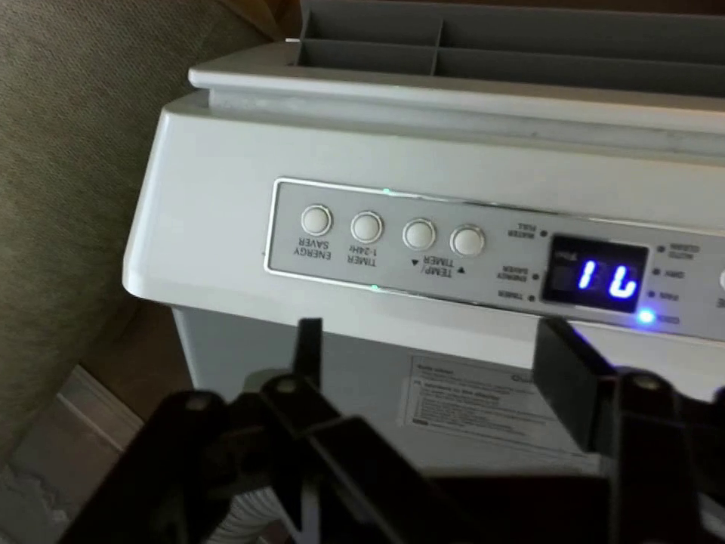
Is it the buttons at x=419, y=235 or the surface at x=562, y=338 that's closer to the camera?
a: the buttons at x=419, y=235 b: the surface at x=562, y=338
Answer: b: the surface at x=562, y=338
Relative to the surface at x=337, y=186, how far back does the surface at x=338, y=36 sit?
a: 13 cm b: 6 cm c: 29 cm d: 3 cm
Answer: b: 6 cm
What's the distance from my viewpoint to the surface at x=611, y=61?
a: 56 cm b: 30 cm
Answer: b: 30 cm
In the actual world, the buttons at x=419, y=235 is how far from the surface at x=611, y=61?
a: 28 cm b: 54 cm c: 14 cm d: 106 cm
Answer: c: 14 cm
